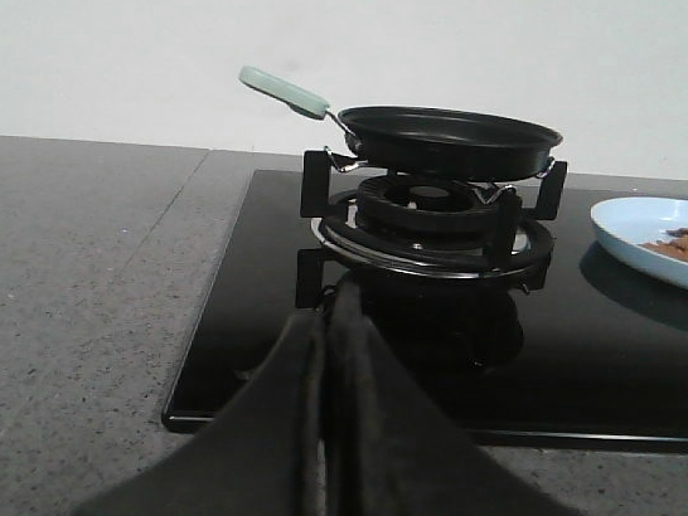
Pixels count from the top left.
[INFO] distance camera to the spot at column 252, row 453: 7.1 centimetres
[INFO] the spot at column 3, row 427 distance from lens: 25.0 centimetres
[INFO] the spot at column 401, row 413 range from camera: 8.5 centimetres
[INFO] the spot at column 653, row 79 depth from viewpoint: 72.2 centimetres
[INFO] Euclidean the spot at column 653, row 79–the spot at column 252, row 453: 78.5 centimetres
